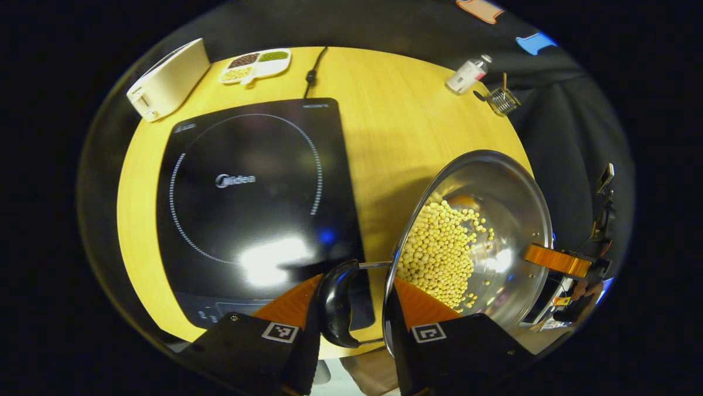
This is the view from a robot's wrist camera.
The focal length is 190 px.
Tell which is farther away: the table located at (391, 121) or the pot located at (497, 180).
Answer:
table
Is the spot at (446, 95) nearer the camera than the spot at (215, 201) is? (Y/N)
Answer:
N
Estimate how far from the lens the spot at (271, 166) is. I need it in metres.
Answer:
0.204
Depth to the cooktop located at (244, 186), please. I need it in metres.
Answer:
0.191
